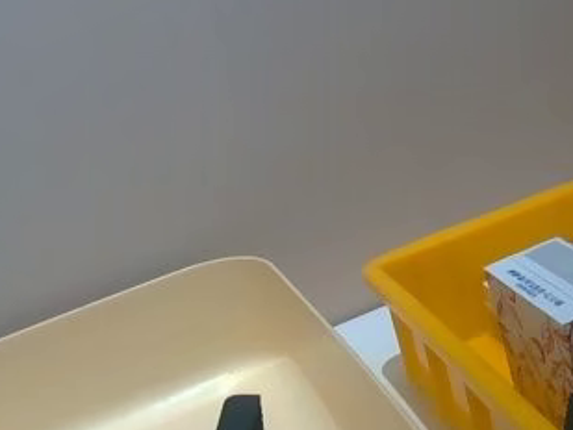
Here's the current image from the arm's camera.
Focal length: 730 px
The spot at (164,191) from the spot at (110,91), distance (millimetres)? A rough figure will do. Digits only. 65
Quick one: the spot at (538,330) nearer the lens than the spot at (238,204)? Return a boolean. true
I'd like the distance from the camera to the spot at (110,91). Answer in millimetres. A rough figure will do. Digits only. 442
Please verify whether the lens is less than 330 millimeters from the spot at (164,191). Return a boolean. false
